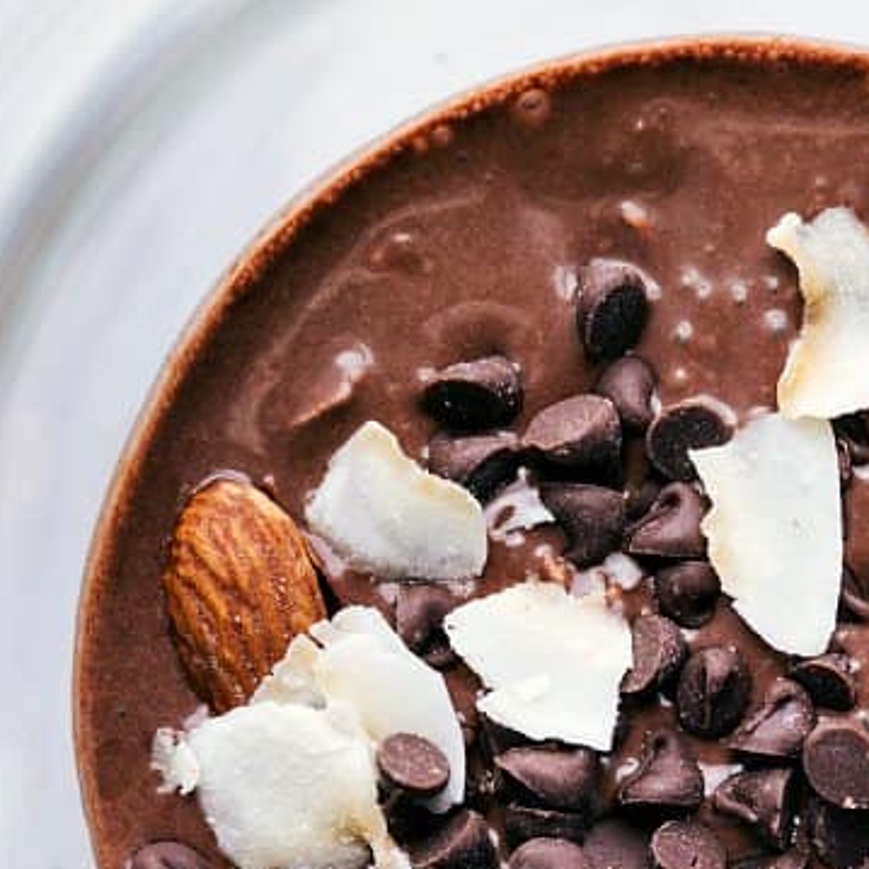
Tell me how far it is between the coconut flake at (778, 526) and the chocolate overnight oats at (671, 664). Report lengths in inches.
I'd say 0.5 in.

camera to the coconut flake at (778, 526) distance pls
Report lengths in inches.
It's 14.0 in away.

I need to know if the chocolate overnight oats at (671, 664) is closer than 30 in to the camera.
yes

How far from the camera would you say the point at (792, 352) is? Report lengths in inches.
It's about 14.1 in away.

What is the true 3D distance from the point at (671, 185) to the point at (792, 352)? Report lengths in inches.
Just about 0.7 in.

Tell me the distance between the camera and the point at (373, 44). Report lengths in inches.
Approximately 14.8 in.

